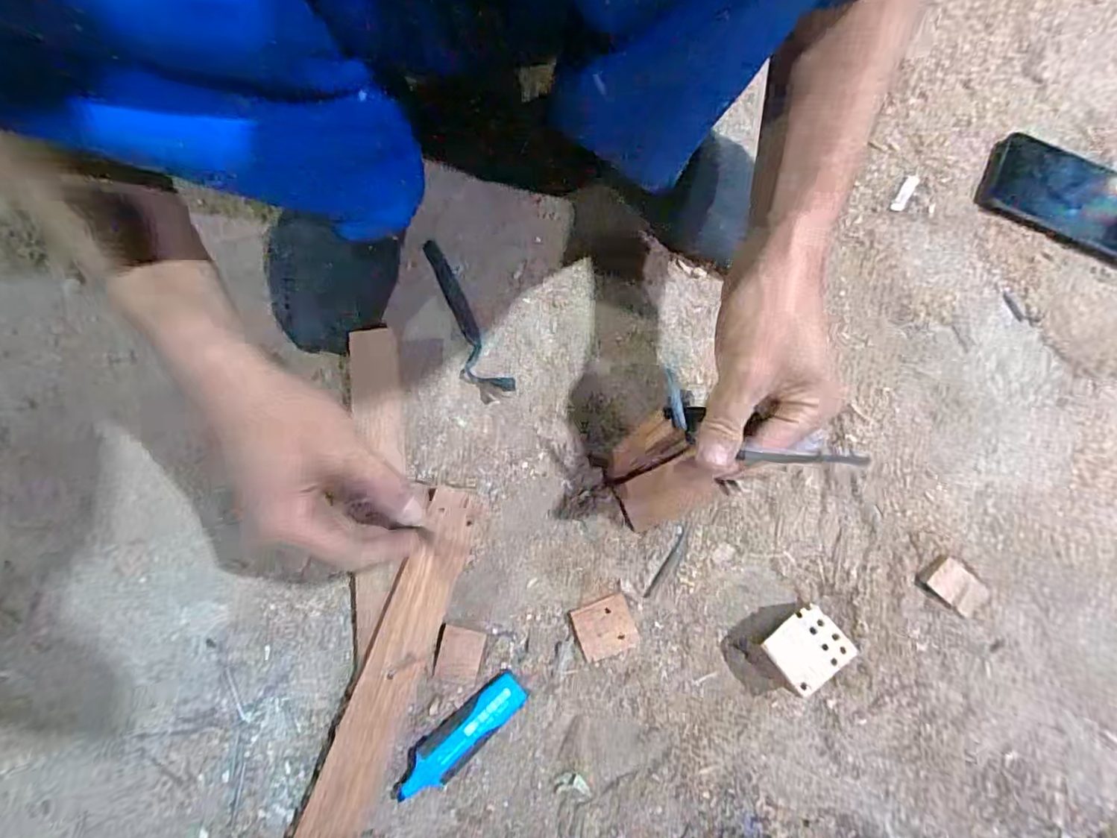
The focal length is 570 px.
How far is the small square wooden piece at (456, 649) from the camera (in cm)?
38.2
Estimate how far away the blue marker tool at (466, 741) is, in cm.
36.5
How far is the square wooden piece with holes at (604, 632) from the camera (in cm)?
38.6
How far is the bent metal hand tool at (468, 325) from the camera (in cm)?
45.0
